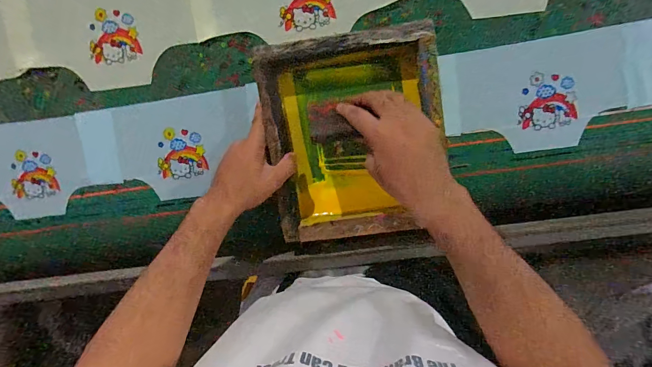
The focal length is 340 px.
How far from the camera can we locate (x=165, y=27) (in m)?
0.494

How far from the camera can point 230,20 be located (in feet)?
1.602

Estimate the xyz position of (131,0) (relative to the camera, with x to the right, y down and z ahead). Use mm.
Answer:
(-284, -268, 491)

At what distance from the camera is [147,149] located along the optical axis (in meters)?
0.523

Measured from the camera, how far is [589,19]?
449 millimetres

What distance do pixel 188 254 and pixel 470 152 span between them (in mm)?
408

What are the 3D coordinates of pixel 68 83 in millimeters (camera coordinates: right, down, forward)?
(-393, -152, 513)

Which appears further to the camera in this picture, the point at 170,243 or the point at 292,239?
the point at 292,239

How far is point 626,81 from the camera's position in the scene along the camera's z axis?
456 mm

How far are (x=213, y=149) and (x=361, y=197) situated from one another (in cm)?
24.0

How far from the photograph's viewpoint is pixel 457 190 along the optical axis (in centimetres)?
35.2

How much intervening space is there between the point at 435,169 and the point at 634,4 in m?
0.372

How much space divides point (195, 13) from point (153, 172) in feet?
0.812

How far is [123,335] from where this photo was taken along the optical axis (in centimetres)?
33.5

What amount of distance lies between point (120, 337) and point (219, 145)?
11.13 inches

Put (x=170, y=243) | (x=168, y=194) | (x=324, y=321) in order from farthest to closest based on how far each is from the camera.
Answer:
(x=168, y=194) > (x=170, y=243) > (x=324, y=321)

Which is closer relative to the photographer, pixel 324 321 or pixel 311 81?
pixel 324 321

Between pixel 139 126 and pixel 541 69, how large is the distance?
59.6 cm

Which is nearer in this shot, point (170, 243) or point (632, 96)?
point (170, 243)

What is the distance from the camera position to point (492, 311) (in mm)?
344

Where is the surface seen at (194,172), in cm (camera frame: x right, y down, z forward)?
(-20.5, -1.6, 52.4)

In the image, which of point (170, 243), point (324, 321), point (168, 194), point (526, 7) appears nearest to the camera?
point (324, 321)

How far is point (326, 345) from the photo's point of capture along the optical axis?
0.337 meters
